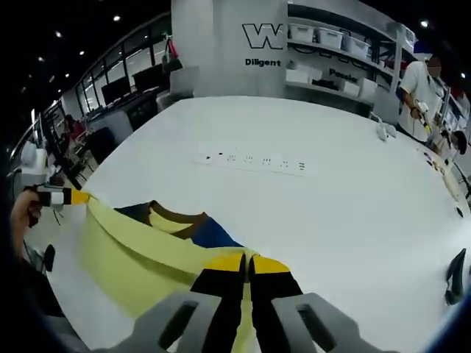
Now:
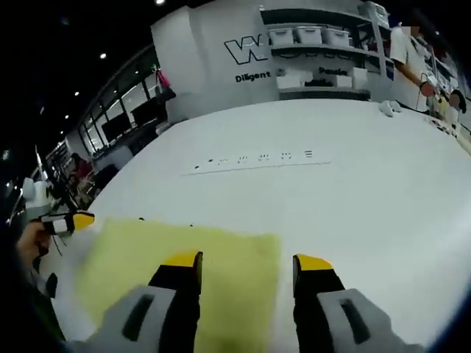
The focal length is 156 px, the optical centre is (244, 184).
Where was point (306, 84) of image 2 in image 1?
[313, 82]
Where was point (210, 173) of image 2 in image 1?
[218, 166]
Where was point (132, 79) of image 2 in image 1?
[139, 43]
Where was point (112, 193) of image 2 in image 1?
[117, 165]
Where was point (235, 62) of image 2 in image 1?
[248, 45]
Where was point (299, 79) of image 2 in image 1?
[307, 76]
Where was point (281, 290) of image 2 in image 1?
hidden
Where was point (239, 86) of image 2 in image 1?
[247, 69]
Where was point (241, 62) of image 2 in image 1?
[254, 46]
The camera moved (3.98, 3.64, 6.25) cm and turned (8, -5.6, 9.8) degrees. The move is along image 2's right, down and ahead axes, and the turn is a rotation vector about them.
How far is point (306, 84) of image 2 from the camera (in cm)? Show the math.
Same point in image 1: (313, 82)
Lens distortion: too large to triangulate
Estimated depth: about 148.1 cm
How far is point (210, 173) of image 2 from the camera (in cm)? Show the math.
Same point in image 1: (218, 166)
Lens distortion: small
With the camera's turn undone = (218, 166) rotated by (-8, 5.6, -9.8) degrees = (233, 191)
Disparity in x = 233 - 210 = 23 px
Pixels from centre = 233 - 244 = -11 px
Depth = (focal length * move right - pixels from centre * move ahead) / disparity = (156 * 3.98 - (-11) * 6.25) / 23 = (620.88 - (-68.75)) / 23 = 689.63 / 23 = 30.0 cm
